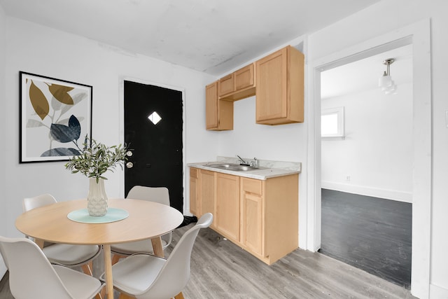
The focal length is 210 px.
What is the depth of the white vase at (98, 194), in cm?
141.2
